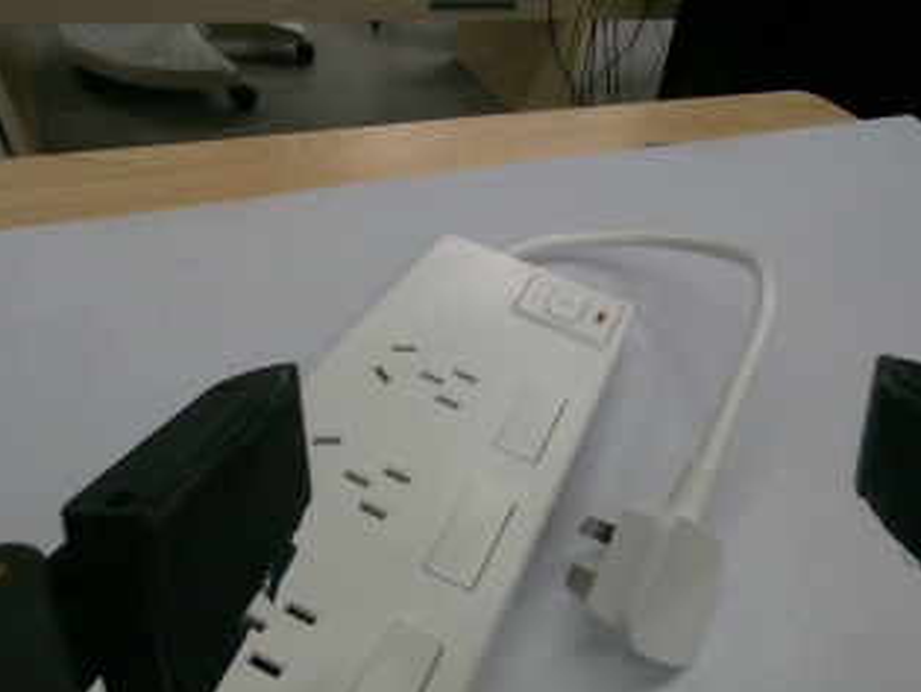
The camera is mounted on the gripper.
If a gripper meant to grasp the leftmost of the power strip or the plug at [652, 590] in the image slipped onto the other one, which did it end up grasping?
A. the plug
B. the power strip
A
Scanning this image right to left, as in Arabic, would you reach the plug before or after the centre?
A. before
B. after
A
